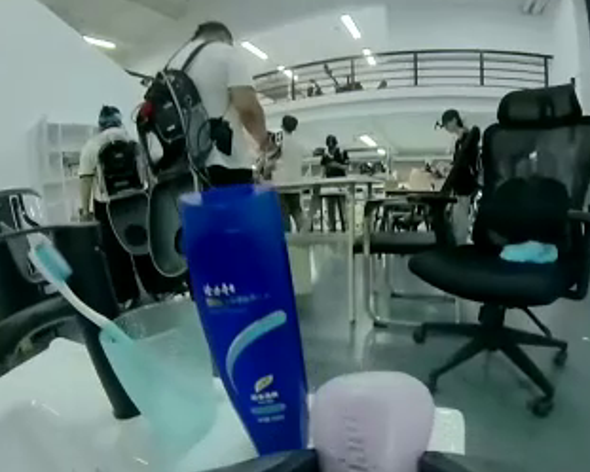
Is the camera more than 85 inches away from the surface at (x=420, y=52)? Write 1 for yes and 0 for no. 1
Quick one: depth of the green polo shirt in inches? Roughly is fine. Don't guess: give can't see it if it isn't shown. can't see it
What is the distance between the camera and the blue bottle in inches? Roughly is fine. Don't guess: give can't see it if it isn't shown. 6 inches
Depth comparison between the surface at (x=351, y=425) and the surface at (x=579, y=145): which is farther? The surface at (x=579, y=145)
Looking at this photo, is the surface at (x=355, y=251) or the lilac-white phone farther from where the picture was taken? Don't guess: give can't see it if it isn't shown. can't see it
